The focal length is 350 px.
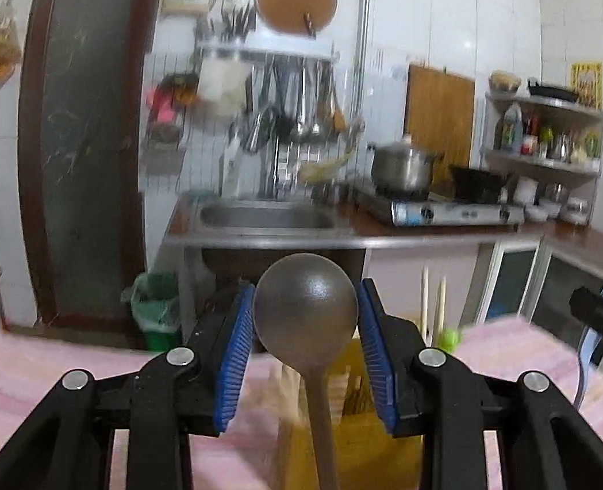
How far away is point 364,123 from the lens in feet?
4.983

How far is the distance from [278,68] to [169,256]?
0.956 m

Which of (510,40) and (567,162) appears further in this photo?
(510,40)

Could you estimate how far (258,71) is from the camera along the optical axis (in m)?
1.320

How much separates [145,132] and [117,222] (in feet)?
1.399

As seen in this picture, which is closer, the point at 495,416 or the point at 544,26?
the point at 495,416

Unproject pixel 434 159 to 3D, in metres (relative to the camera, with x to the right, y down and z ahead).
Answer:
(0.503, -0.314, 1.249)

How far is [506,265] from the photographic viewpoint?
132.4 cm

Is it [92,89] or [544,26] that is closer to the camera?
[92,89]

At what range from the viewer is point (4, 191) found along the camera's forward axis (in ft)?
4.076

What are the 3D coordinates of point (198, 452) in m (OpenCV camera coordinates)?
(-0.107, 0.221, 0.317)

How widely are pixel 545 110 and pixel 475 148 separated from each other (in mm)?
480

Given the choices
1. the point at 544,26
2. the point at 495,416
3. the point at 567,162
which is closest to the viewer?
the point at 495,416

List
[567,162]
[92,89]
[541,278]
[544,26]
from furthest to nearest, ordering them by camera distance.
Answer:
1. [544,26]
2. [567,162]
3. [541,278]
4. [92,89]

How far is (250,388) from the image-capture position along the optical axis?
1.395ft

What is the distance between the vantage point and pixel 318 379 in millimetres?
113

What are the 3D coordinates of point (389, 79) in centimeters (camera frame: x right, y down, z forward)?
(41.9, -77.5, 151.2)

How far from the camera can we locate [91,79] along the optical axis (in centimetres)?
121.4

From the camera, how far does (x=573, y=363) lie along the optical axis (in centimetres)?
43.8

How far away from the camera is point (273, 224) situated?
1154mm

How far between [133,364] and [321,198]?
120.2cm

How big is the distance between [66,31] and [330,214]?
141.9 cm
